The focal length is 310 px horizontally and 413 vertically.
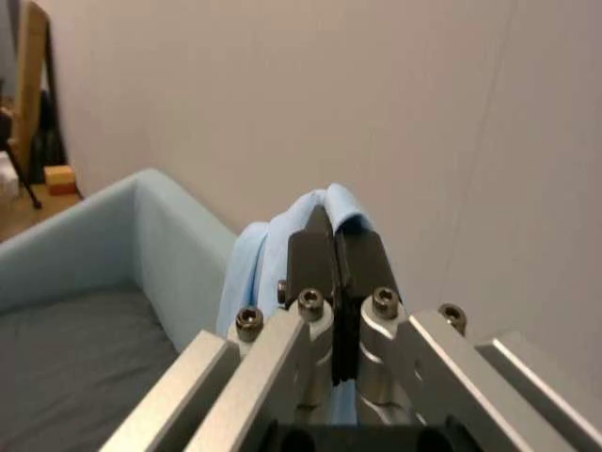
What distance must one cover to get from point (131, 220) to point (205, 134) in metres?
0.465

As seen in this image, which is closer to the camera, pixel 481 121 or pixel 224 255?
pixel 481 121

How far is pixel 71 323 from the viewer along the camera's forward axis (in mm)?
1032

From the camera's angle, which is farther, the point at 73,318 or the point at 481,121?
the point at 73,318

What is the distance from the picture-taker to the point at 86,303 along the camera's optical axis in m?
1.126

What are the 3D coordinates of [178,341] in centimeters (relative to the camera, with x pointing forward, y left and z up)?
(107.1, 42.6, -30.2)

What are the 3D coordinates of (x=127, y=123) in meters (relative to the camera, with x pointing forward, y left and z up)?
(1.568, 0.887, 0.398)

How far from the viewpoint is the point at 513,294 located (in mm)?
485

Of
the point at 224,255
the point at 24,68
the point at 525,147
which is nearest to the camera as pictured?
the point at 525,147

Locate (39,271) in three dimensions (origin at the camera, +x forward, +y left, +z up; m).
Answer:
(1.061, 0.912, -0.119)

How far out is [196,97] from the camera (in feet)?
3.536

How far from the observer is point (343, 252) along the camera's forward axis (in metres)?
0.111

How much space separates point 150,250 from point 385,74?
1.020 meters

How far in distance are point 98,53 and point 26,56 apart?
1.287 meters

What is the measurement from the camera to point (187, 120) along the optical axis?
1.135m

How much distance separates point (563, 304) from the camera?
1.450 feet

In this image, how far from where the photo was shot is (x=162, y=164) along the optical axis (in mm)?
1346

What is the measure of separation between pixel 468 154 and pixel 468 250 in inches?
4.82

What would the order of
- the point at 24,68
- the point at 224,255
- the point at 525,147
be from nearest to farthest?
the point at 525,147, the point at 224,255, the point at 24,68

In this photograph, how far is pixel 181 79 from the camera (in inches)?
44.65

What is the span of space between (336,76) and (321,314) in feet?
2.103

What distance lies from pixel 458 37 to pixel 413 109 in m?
0.108

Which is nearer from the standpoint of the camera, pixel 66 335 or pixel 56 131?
pixel 66 335
